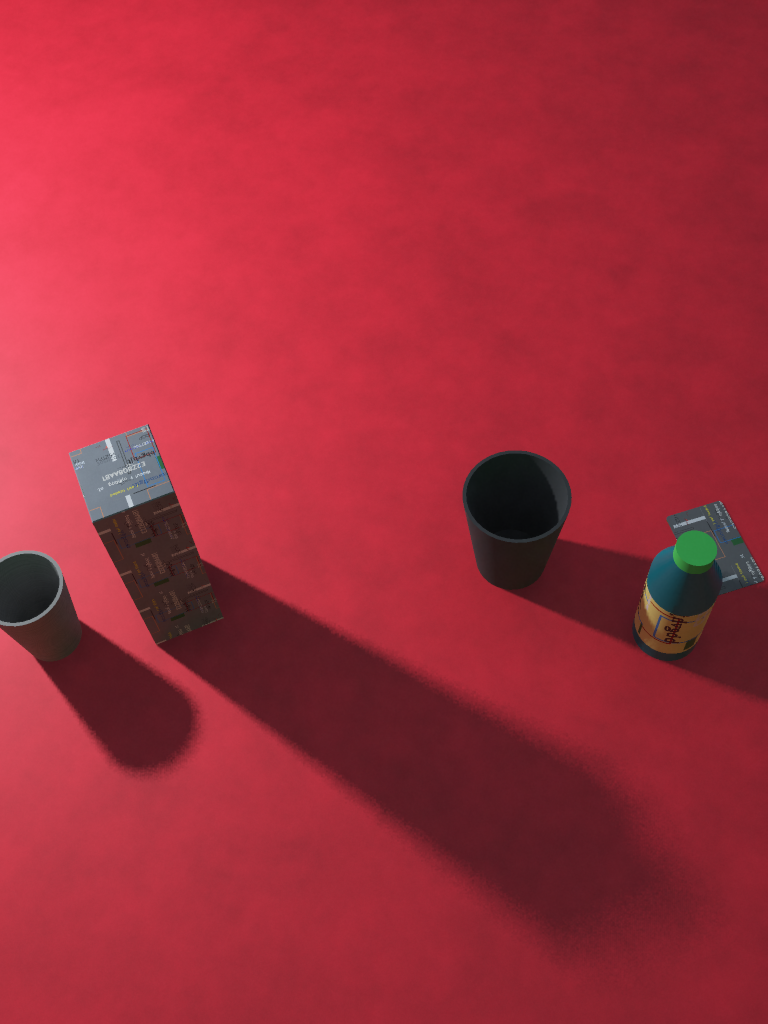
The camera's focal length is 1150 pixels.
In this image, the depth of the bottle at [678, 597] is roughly 87 centimetres.
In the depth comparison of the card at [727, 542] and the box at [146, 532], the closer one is the box.
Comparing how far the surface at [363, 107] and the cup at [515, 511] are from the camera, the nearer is the cup at [515, 511].
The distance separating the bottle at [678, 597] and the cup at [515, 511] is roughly 18 centimetres.
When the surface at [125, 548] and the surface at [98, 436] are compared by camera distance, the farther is the surface at [98, 436].
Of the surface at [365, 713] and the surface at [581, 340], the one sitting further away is the surface at [581, 340].
